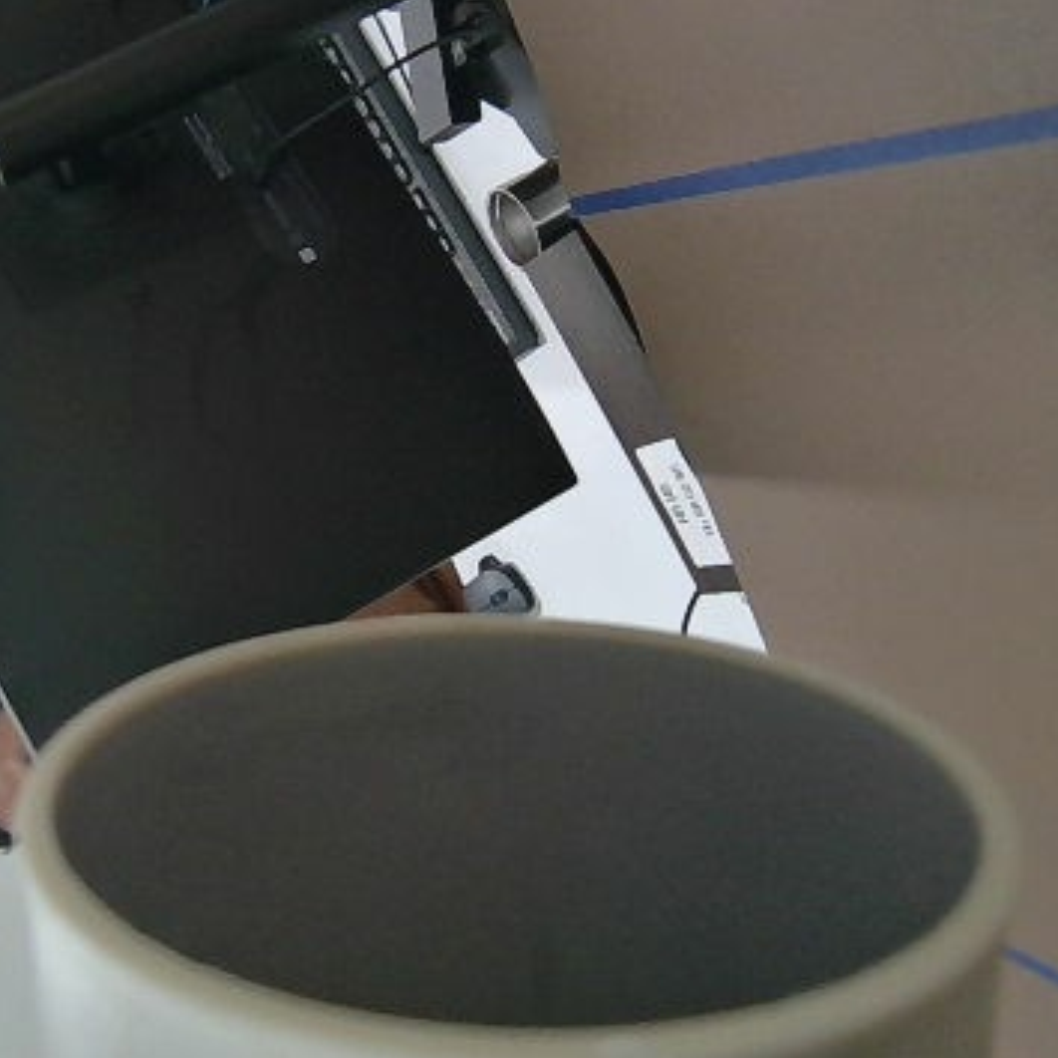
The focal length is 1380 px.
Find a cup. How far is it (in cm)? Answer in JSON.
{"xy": [419, 904], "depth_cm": 15.2}
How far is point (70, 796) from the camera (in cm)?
12.4
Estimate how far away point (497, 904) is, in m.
0.154
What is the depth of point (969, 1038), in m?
0.103
